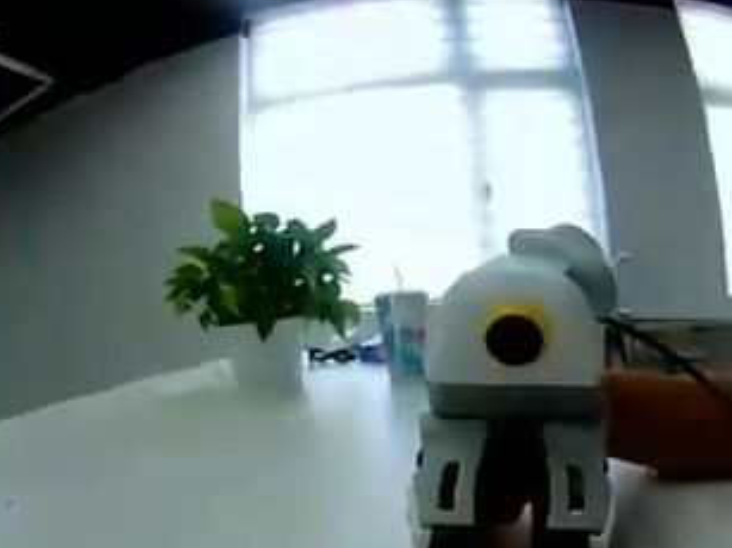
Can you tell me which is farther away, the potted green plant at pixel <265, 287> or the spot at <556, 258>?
potted green plant at pixel <265, 287>
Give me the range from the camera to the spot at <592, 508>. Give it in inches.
6.3
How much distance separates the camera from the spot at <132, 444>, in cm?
53.8
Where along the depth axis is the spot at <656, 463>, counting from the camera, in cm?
28.7
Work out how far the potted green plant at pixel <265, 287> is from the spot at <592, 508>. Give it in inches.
29.0
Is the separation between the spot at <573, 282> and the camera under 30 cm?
Yes.
